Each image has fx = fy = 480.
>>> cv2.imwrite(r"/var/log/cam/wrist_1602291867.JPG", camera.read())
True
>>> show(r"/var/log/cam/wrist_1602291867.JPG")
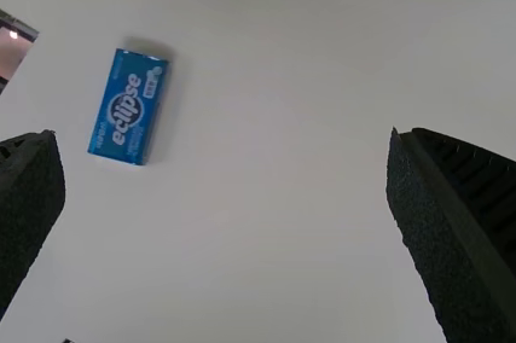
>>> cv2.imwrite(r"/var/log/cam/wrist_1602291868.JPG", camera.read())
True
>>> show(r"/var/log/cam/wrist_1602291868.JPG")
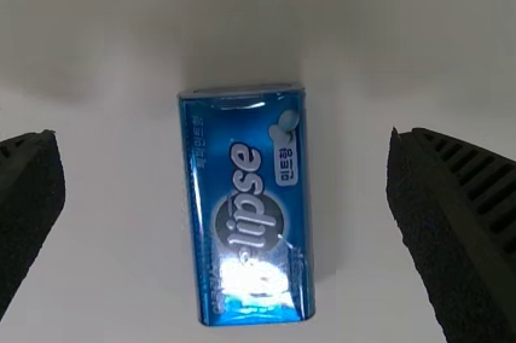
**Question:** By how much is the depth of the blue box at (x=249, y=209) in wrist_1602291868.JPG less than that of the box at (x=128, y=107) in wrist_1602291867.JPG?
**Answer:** 185 millimeters

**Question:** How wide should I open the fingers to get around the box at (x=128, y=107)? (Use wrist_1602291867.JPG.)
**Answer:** approximately 39 millimeters

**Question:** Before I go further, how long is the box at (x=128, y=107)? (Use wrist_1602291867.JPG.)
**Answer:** approximately 76 millimeters

